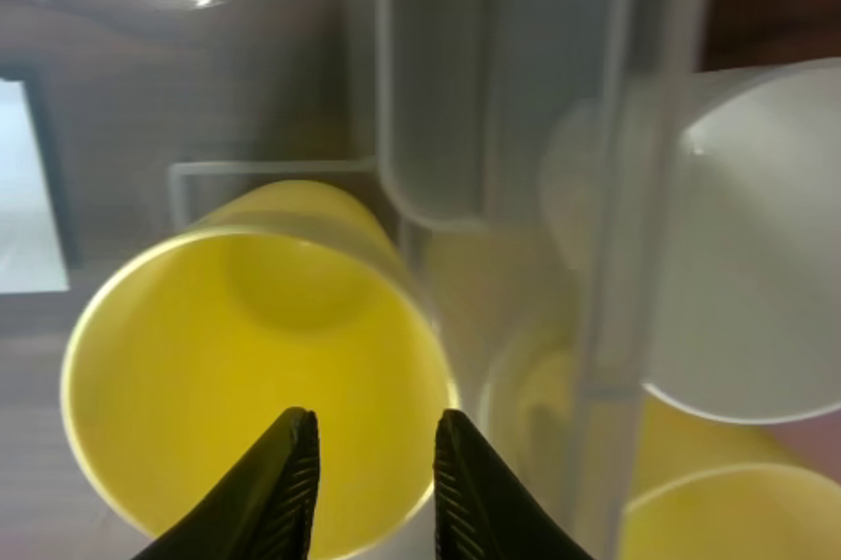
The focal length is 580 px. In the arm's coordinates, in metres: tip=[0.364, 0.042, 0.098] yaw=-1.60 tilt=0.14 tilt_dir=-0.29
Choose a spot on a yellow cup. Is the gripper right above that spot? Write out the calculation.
Yellow cup: at (734, 509)
Where the gripper would land: (359, 253)
Gap right in the picture ≈ 0.117 m
Gap up in the picture ≈ -0.069 m
Picture right, in the arm's axes = (cos(yaw), sin(yaw)) = (cos(-1.60), sin(-1.60)) = (-0.029, -1.000)
Picture up, in the arm's axes = (-sin(yaw), cos(yaw)) = (1.000, -0.029)
Move = gap right × picture right + gap up × picture up = 0.117 × (-0.029, -1.000) + (-0.069) × (1.000, -0.029) = (-0.072, -0.115) m
Goal = tip + move = (0.364, 0.042) + (-0.072, -0.115) = (0.292, -0.073) m
Distance to move = √((-0.072)² + (-0.115)²) = 0.136 m
Lined up (within 0.02 m)? 0.136 ≥ 0.02, so no
